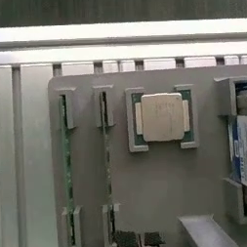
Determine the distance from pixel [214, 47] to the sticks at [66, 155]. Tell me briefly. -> I get 177 millimetres.
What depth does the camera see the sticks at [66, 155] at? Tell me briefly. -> Its depth is about 352 millimetres.
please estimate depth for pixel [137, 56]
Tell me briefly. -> Depth: 373 millimetres.
